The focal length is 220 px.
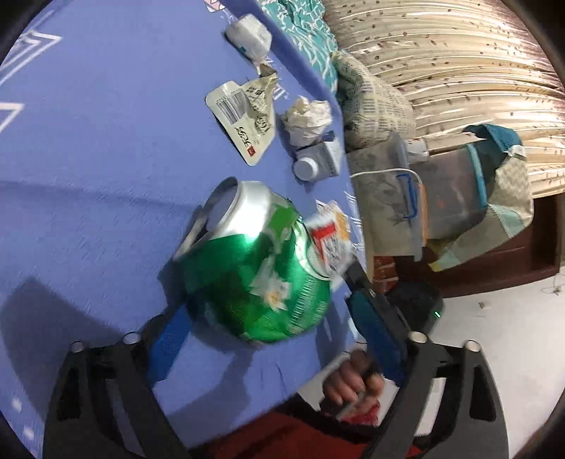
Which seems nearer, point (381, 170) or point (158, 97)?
point (158, 97)

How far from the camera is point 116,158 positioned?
0.090 meters

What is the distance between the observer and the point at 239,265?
0.317ft

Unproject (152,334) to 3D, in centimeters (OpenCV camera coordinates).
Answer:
(-5.4, 4.2, 7.5)

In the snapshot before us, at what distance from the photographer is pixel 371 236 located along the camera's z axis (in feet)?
2.454

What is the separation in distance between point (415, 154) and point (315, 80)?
0.427m

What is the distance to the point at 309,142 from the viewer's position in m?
0.241

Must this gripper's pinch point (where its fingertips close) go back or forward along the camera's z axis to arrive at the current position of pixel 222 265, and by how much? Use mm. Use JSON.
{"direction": "back", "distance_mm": 34}

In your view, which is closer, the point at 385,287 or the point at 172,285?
the point at 172,285

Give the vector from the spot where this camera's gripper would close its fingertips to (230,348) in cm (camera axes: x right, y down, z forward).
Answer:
(-3.4, 4.7, 1.1)

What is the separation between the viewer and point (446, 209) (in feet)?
2.027

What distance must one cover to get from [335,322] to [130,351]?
310mm

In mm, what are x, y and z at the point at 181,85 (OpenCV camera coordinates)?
(-77, -121, 129)

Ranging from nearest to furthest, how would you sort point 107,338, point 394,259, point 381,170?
point 107,338 → point 381,170 → point 394,259

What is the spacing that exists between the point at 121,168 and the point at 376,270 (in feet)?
5.041

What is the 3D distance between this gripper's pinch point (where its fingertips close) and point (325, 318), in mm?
189

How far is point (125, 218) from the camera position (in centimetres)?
9.4

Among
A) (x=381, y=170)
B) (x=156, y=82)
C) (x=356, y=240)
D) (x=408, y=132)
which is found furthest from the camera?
(x=408, y=132)

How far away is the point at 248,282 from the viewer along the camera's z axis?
0.322 feet

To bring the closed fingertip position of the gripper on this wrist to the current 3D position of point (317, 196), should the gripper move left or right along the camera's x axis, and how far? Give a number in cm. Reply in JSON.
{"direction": "right", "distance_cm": 6.2}

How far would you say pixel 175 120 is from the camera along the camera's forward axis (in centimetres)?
12.5

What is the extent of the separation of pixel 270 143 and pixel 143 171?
6.16 inches

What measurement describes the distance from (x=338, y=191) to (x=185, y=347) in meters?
0.398

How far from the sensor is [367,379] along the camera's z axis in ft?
0.667

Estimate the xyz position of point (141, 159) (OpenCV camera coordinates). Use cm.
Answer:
(-8.0, -4.6, 10.4)

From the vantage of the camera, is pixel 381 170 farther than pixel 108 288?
Yes

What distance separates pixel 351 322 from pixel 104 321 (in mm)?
404
